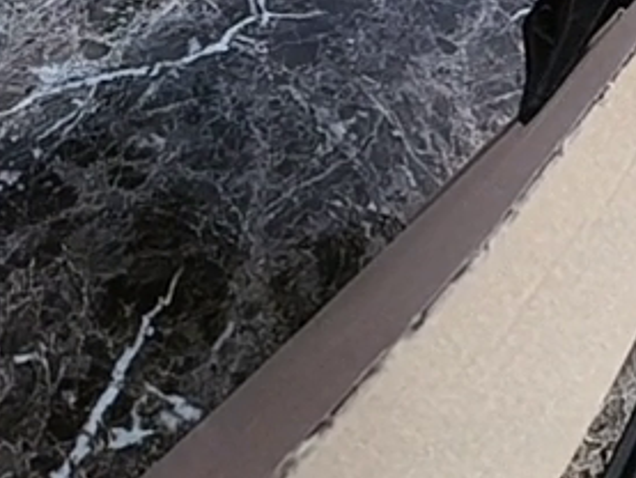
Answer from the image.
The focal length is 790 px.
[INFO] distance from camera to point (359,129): 46 centimeters
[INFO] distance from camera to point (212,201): 39 centimeters
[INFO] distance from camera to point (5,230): 34 centimeters
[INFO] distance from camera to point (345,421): 15 centimeters
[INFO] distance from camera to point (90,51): 41 centimeters
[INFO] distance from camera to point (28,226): 35 centimeters
